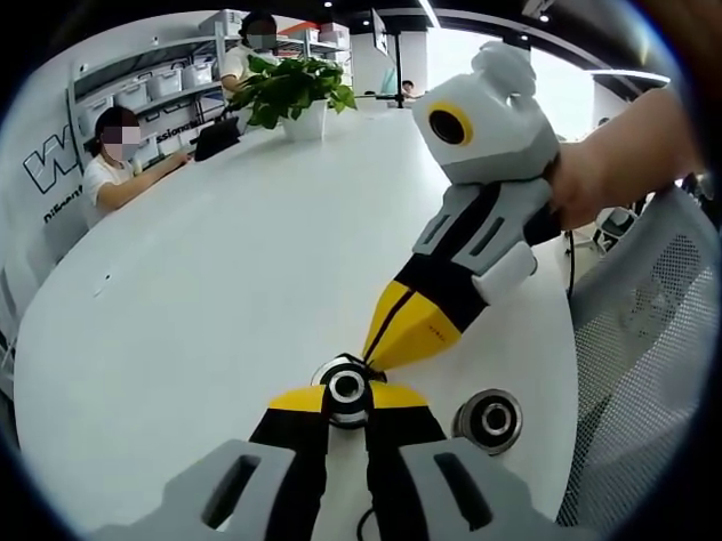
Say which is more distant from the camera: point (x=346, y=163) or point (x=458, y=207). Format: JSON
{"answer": "point (x=346, y=163)"}

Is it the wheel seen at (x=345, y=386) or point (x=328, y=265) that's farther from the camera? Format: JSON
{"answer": "point (x=328, y=265)"}

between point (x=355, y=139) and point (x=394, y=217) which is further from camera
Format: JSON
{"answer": "point (x=355, y=139)"}

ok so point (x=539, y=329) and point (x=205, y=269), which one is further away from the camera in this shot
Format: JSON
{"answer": "point (x=205, y=269)"}

